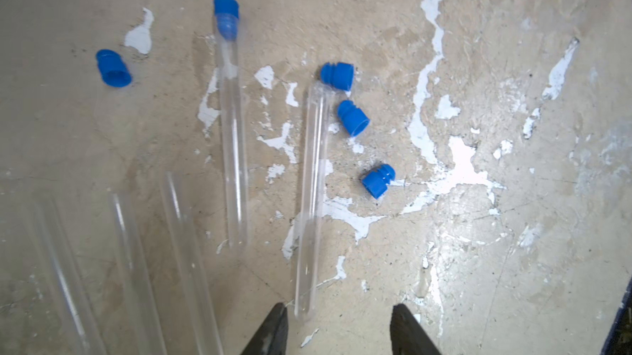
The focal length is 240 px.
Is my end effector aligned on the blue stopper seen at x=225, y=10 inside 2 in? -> no
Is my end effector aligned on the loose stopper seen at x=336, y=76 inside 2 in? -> no
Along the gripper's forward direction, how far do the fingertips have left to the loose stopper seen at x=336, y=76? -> 10.7 cm
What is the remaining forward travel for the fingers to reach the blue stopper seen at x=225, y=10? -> 13.5 cm
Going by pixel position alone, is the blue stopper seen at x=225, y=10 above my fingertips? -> yes
